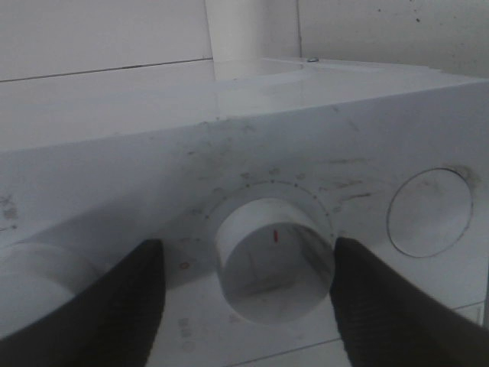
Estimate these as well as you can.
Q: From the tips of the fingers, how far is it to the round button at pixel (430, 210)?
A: 7.3 centimetres
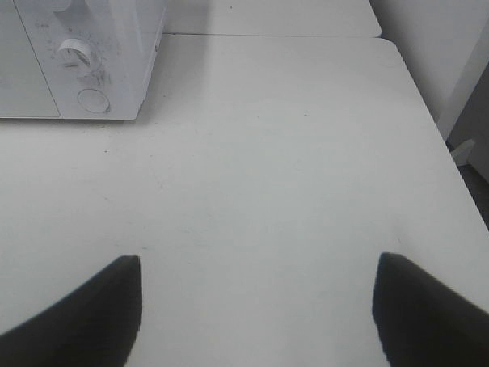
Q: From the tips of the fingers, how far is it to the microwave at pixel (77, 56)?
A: 39.2 centimetres
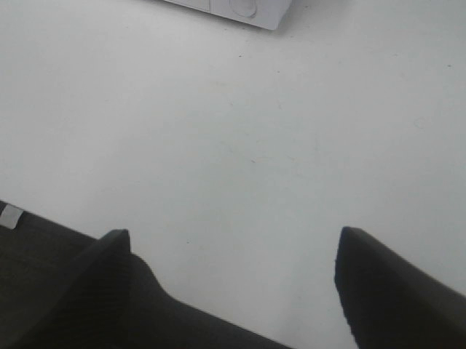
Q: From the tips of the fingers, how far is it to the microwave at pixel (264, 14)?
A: 39.8 centimetres
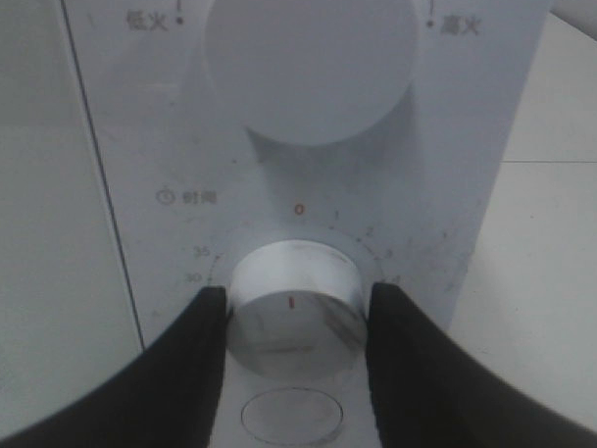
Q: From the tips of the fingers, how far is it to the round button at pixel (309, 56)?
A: 6.6 centimetres
